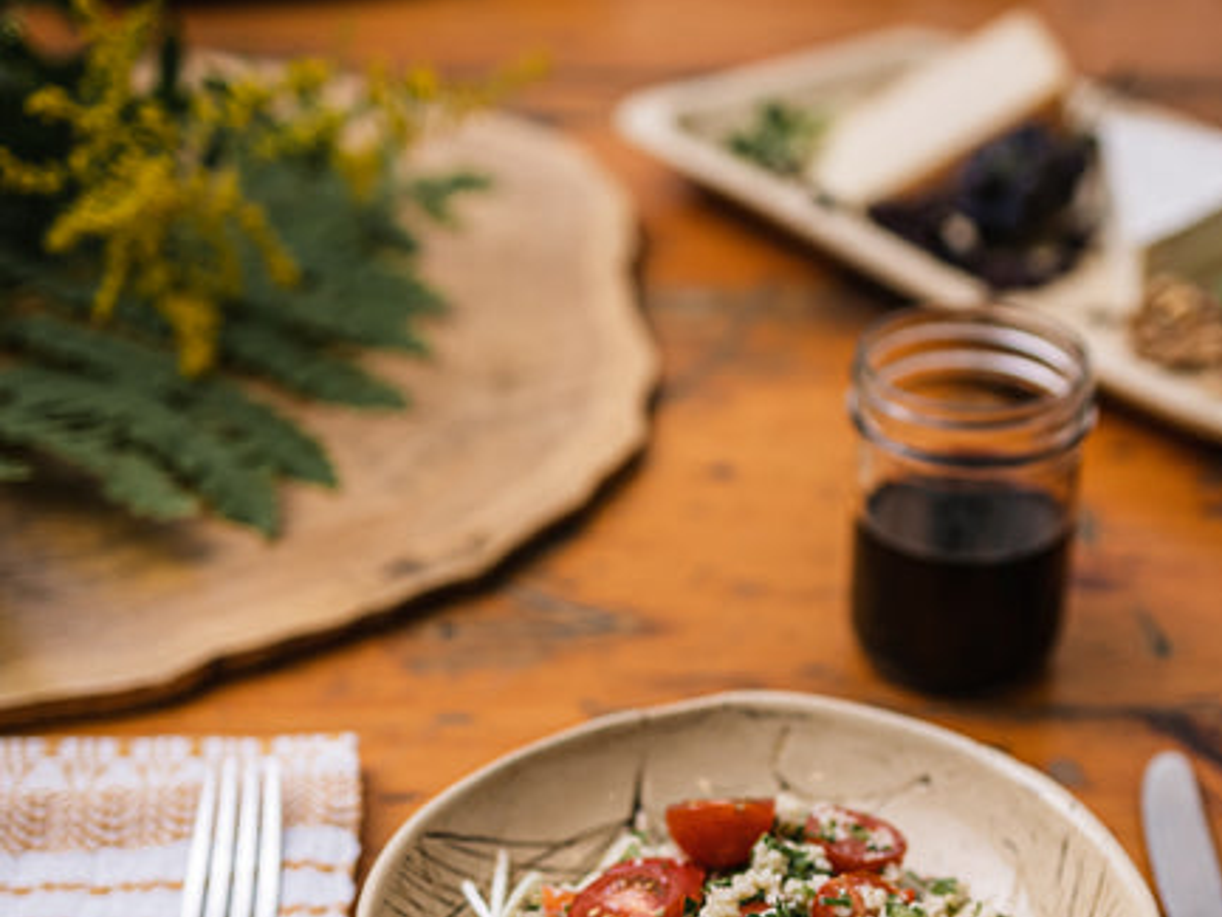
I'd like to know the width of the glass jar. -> 2.4 in
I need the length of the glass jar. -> 4.3 in
